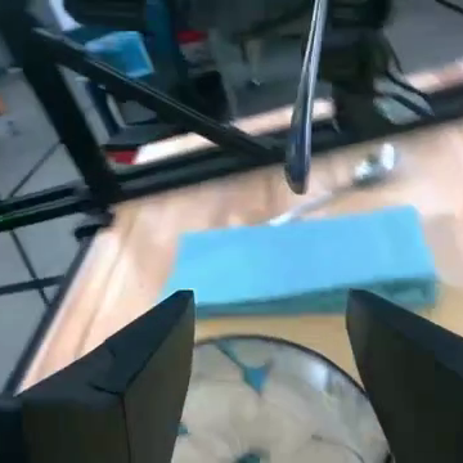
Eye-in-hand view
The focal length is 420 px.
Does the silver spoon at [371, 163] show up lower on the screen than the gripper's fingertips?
No
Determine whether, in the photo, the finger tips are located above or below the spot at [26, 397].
Above
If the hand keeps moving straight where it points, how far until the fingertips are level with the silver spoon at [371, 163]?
Roughly 36.8 cm
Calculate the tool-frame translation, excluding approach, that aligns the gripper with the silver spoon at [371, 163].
Right: 14.6 cm, down: 3.4 cm
